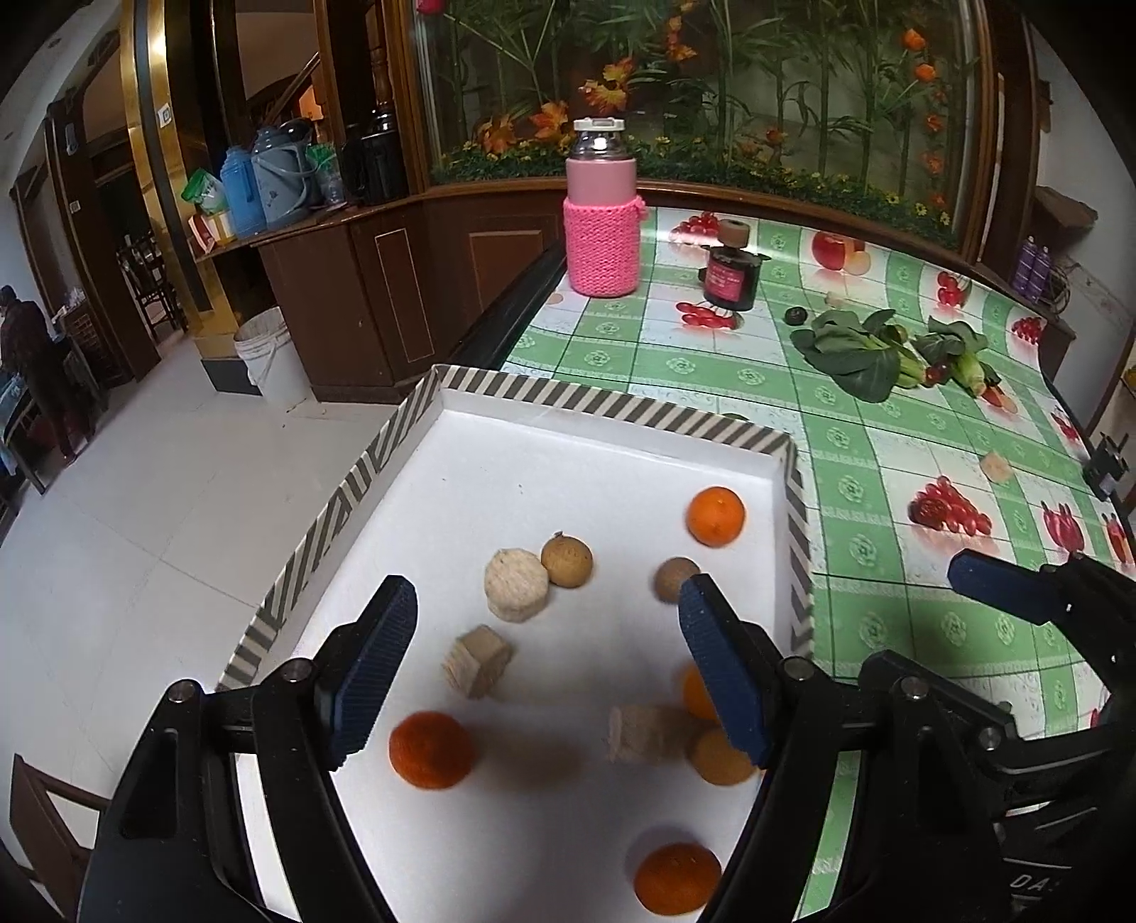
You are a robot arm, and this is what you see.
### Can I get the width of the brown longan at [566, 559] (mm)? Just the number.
25

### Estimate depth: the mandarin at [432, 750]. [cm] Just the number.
12.8

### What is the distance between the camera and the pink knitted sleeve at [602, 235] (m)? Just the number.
0.373

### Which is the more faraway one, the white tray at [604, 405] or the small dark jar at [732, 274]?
small dark jar

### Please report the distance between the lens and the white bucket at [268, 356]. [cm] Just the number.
144.5

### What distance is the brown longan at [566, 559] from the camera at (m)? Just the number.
0.192

